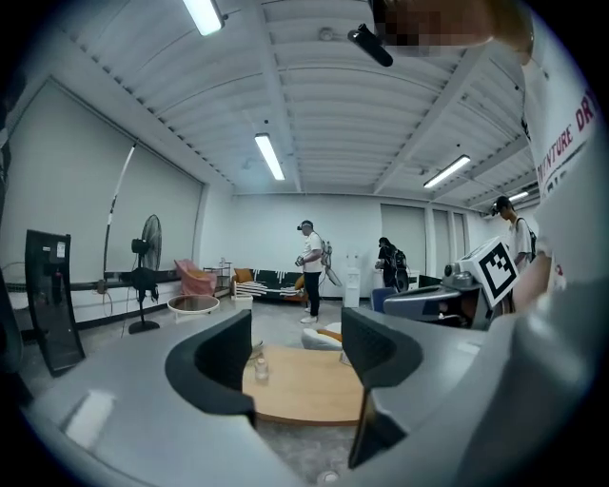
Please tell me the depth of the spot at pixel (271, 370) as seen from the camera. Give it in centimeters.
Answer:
Approximately 60.8 cm.
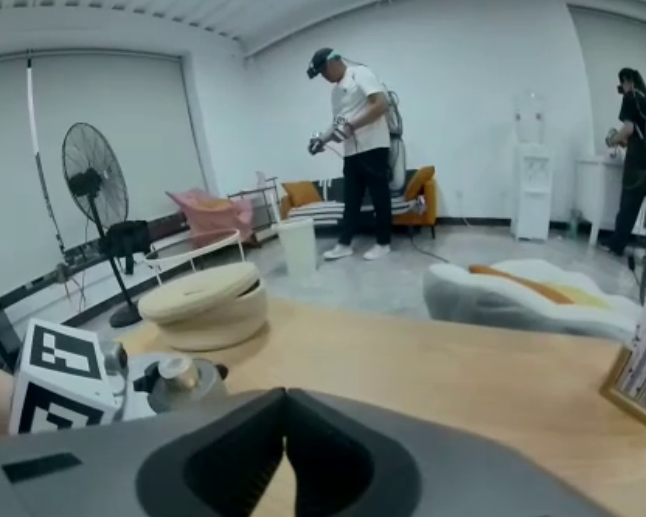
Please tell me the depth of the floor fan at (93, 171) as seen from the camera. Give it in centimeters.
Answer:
Approximately 105.1 cm.
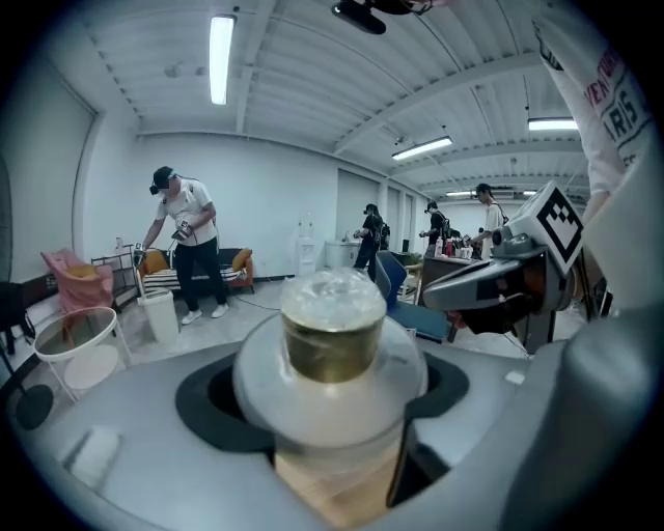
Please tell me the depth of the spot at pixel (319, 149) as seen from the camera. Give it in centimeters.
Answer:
Approximately 282.5 cm.
